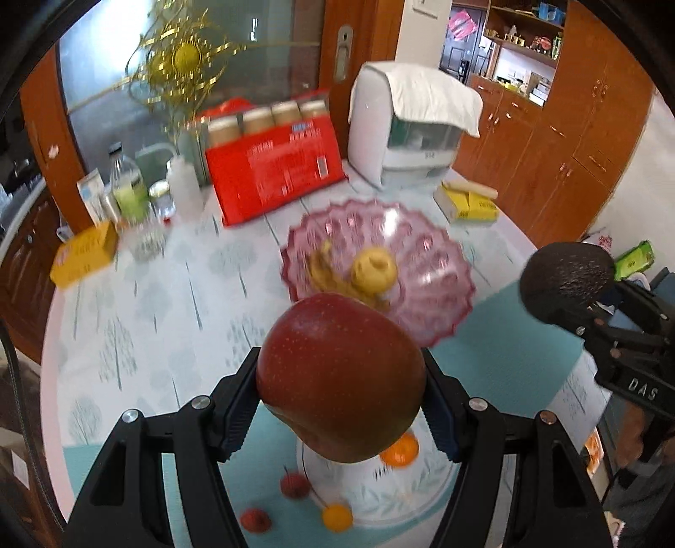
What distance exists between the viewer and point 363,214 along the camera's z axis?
43.1cm

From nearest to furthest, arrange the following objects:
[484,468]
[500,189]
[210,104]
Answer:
[484,468], [210,104], [500,189]

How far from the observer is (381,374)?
0.263 feet

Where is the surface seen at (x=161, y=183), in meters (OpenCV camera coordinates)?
(-0.381, -0.223, 0.440)

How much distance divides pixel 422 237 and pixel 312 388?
39.0 centimetres

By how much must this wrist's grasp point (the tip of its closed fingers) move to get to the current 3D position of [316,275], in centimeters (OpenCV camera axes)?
(-2.6, -4.9, 21.0)

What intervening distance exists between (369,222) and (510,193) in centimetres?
183.1

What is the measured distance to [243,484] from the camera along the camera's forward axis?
220 mm

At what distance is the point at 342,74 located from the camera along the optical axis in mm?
470

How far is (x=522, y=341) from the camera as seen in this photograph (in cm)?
36.3

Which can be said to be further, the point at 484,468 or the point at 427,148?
the point at 427,148

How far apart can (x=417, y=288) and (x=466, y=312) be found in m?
0.105

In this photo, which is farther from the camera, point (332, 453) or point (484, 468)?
point (332, 453)

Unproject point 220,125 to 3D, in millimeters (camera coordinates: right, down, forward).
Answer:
(-195, -270, 345)

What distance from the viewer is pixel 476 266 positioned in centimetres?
45.5

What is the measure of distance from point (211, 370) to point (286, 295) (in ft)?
0.508

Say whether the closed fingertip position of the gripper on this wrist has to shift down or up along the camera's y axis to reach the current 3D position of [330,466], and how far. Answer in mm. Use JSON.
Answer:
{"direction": "down", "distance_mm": 174}

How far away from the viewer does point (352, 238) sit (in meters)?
0.431

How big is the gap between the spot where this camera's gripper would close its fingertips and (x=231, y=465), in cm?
23.6

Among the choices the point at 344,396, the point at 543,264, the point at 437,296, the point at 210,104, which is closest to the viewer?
the point at 344,396

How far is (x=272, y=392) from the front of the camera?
0.279 ft

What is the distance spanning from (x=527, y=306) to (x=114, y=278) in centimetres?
60.2

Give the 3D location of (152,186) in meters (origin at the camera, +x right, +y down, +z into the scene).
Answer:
(-0.404, -0.218, 0.434)

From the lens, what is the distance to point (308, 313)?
0.089m

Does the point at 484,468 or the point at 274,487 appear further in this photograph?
the point at 274,487

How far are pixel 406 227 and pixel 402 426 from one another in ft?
1.271

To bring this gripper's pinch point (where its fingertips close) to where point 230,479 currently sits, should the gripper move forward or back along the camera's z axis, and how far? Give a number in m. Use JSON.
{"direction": "forward", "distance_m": 0.091}
